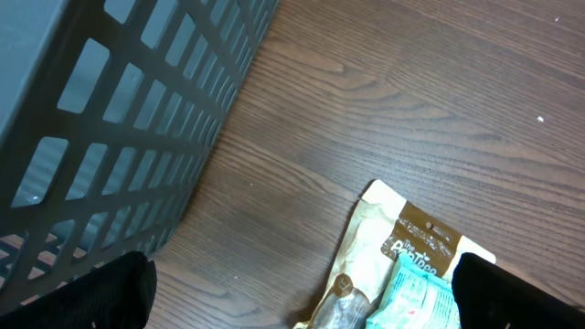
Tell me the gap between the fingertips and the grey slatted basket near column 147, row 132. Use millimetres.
123 mm.
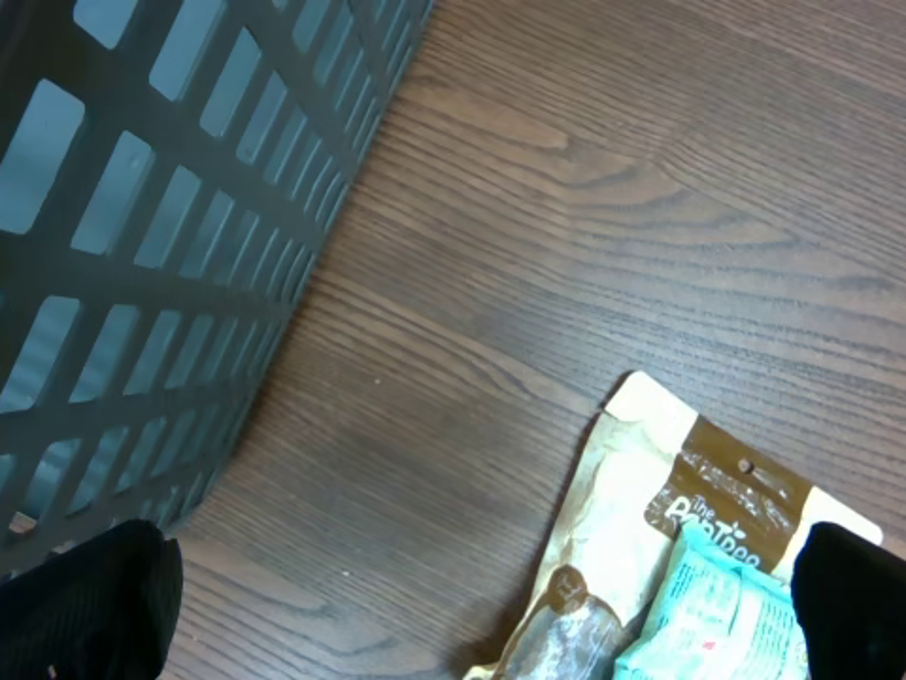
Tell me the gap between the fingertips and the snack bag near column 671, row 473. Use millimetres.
240 mm.
